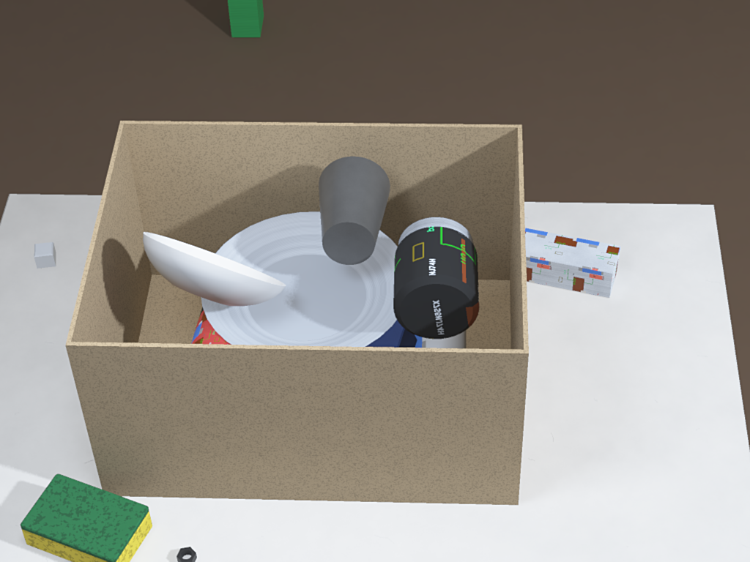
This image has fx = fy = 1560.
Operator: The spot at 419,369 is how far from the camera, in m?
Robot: 1.35 m or so.
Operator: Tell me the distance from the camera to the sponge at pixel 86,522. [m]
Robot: Looks like 1.45 m.
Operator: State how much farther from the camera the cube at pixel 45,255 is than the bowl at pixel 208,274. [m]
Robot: About 0.31 m further away.
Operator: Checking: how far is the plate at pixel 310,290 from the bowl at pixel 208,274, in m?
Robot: I get 0.16 m.
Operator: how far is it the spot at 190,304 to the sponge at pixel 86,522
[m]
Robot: I'd say 0.31 m.
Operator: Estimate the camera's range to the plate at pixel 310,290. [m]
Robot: About 1.53 m from the camera.
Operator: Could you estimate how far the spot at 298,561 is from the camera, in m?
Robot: The depth is 1.45 m.
